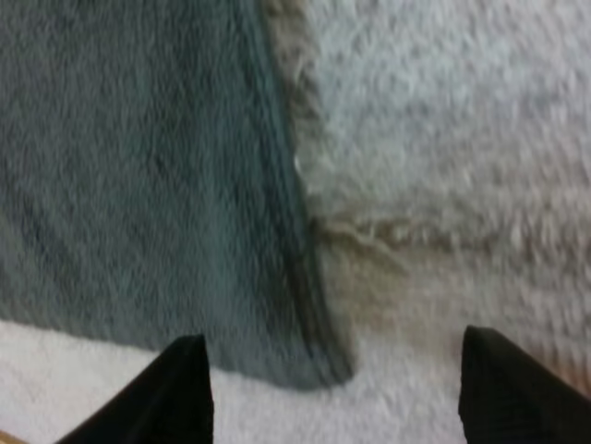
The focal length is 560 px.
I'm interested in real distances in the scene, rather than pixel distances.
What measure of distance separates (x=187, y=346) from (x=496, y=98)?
2.88 inches

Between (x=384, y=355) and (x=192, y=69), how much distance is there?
0.087m

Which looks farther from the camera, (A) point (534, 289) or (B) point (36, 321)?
(B) point (36, 321)

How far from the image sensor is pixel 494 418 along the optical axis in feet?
0.321

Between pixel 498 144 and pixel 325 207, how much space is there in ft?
0.142

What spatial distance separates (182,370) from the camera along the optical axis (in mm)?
95

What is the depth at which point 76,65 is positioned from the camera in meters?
0.160

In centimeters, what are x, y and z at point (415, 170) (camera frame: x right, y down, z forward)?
(2.4, -1.3, 12.0)

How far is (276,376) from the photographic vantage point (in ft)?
0.559

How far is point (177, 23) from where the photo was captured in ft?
0.441

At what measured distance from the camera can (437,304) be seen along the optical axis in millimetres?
131

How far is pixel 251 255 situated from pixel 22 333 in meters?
0.154

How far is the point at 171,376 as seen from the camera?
0.091 metres

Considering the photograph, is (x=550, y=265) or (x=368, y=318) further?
(x=368, y=318)

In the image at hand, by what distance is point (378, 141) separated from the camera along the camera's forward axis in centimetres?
12.1

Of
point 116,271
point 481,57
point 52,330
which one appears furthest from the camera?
point 52,330

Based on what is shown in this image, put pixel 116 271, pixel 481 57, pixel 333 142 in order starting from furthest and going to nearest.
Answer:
pixel 116 271 → pixel 333 142 → pixel 481 57

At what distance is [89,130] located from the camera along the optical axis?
168 millimetres

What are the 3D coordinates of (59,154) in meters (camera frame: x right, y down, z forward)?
(-0.078, -0.024, 0.181)

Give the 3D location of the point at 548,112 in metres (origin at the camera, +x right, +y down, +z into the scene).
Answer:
(0.044, -0.021, 0.102)

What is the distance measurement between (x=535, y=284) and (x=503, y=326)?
0.013 m

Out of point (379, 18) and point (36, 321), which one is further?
point (36, 321)

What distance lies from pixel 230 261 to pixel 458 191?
0.223ft
